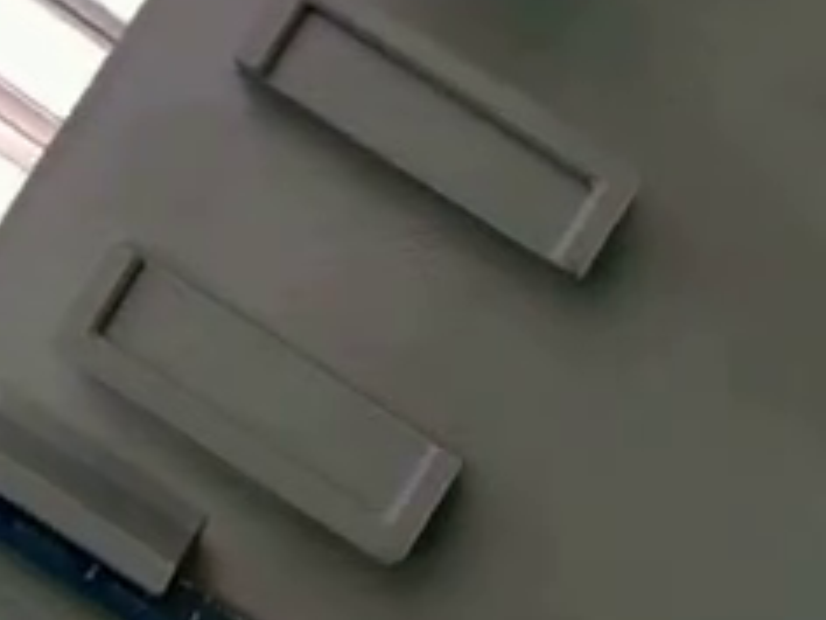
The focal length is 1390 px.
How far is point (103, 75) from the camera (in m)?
0.21
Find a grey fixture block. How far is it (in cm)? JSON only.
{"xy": [488, 152], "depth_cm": 19.5}
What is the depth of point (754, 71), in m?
0.20
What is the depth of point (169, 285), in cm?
19.5
